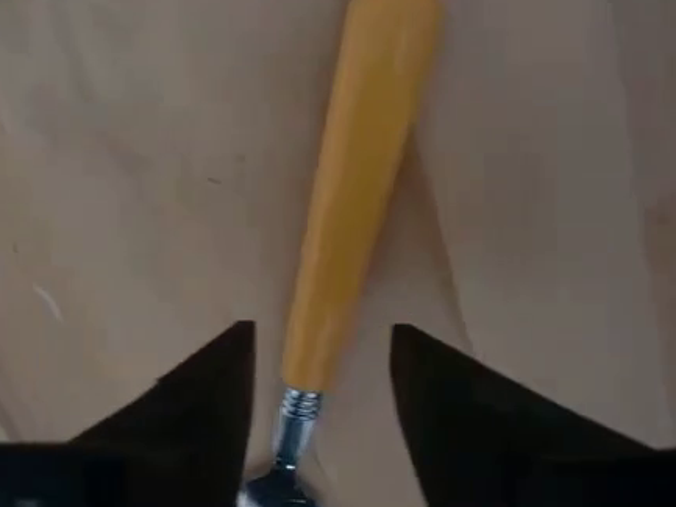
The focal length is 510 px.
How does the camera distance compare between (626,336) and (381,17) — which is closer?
(381,17)

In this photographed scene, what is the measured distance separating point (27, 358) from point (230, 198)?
0.077m

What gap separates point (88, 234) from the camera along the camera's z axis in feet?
0.410

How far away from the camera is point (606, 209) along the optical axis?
0.127 m

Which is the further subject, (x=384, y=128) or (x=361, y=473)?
(x=361, y=473)

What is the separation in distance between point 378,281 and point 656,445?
92mm

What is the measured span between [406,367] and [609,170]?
0.070m

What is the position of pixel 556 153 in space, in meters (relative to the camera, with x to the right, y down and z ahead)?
(0.050, -0.023, 0.123)

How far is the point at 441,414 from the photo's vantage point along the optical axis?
0.274 ft

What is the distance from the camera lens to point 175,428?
2.36 inches

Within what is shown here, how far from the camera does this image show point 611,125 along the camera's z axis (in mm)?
122

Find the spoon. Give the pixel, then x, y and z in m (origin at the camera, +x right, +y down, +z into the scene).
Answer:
[339,267], at (0.000, 0.003, 0.121)

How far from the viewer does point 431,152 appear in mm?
122

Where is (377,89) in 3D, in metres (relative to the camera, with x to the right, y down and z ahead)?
(0.008, -0.035, 0.109)

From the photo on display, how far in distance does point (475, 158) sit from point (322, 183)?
0.037m

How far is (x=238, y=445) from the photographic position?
8.3 cm

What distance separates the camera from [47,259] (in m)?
0.127

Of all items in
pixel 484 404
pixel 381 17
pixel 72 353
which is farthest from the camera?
pixel 72 353
